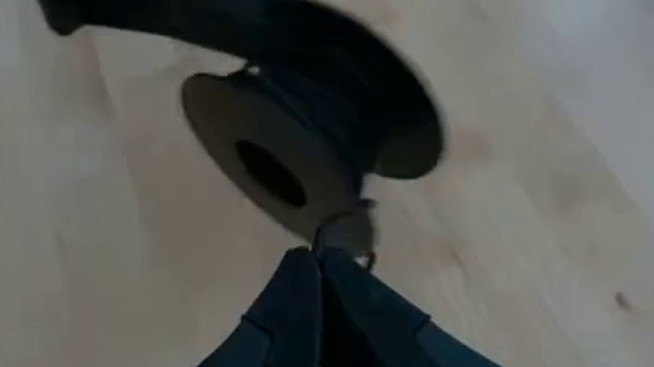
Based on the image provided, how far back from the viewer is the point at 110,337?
9.16 inches

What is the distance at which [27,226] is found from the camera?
257 millimetres

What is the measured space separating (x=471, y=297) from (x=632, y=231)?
0.081m

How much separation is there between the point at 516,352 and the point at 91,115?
238mm

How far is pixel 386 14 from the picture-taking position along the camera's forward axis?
32.2 cm

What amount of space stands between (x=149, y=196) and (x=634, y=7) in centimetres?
28.6

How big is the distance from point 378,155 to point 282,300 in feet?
0.249

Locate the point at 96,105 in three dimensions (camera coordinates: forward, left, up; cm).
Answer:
(29.1, 12.8, 4.3)

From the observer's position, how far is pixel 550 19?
0.320 metres

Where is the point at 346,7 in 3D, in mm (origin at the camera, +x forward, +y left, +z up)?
(324, -10, 104)

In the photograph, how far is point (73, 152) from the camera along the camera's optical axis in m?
0.277

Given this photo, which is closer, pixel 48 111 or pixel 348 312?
pixel 348 312

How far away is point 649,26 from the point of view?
1.042 feet

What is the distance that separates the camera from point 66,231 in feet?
0.838

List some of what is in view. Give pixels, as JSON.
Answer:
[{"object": "cord", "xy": [316, 103]}]

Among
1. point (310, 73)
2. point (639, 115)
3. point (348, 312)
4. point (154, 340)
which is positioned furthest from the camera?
point (639, 115)

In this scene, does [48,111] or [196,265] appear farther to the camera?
[48,111]

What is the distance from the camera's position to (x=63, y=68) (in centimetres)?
30.4
